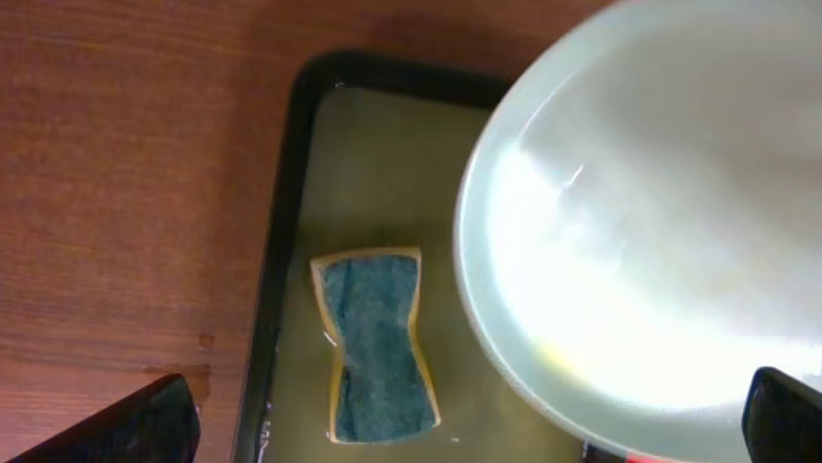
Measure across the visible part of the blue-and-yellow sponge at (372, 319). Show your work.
Real size ≈ 9.4 cm
Edges: (365, 250), (386, 442)
Size in the image = √((386 - 365)² + (442 - 250)²) = 193 px
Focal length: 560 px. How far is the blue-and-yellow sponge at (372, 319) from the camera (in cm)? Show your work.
Depth = focal length × real size / size in the image = 560 × 9.4 / 193 = 27.3 cm
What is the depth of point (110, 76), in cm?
28.8
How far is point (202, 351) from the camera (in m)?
0.286
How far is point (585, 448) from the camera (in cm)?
31.1
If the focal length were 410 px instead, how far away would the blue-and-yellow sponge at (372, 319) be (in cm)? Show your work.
Depth = focal length × real size / size in the image = 410 × 9.4 / 193 = 20.0 cm
